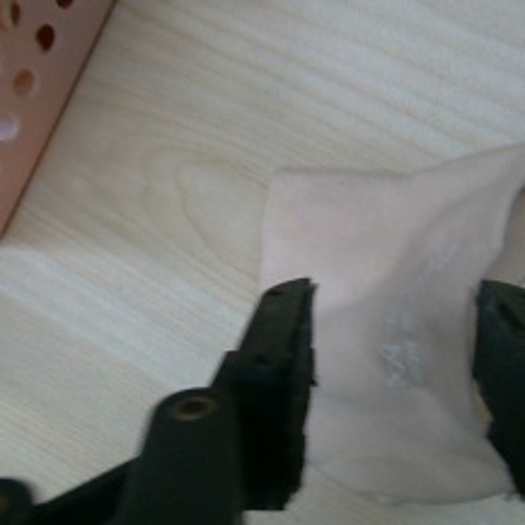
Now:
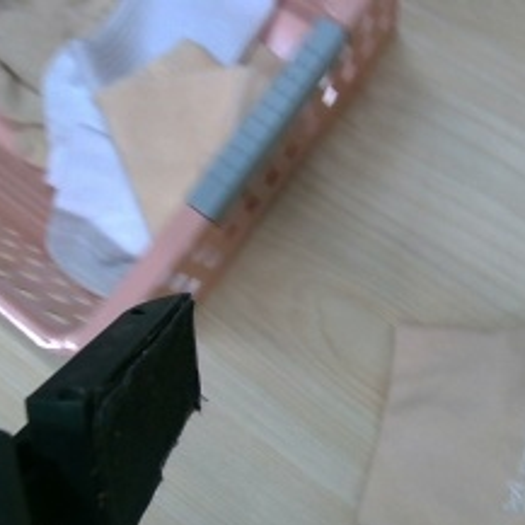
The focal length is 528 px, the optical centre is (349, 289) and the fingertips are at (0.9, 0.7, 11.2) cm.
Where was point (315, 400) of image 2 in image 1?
[188, 304]
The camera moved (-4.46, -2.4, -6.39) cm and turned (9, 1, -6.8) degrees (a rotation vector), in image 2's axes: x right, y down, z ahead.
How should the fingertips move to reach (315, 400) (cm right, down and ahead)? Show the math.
Match in image 1: (188, 304)
Lens distortion: small
With the camera's turn undone = (188, 304) rotated by (-9, -1, 6.8) degrees = (170, 368)
Parallax in x = 170 - 315 = -145 px
Pixels from centre = 170 - 349 = -179 px
Depth = (focal length * move right - pixels from centre * move ahead) / parallax = (528 * (-4.46) - (-179) * (-6.39)) / (-145) = (-2354.88 - 1143.81) / (-145) = -3498.69 / (-145) = 24.1 cm
Right of the camera = (x - centre x) * depth / focal length = (315 - 349) * 24.1 / 528 = -1.6 cm
Down from the camera = (y - centre y) * depth / focal length = (400 - 289) * 24.1 / 528 = 5.1 cm
Offset = (right, down, depth) - fingertips = (-1.6, 5.1, 24.1) - (0.9, 0.7, 11.2) = (-2.5, 4.4, 12.9) cm
Would the fingertips close on that exact spot? no
